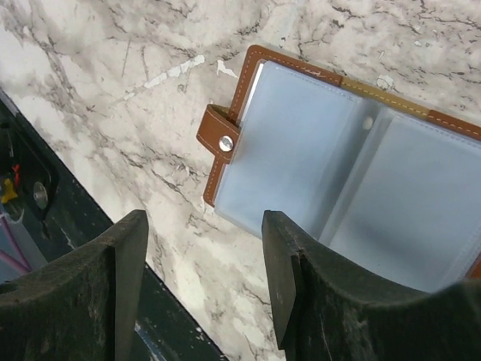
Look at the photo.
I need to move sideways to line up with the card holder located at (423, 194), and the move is 9 cm to the right.
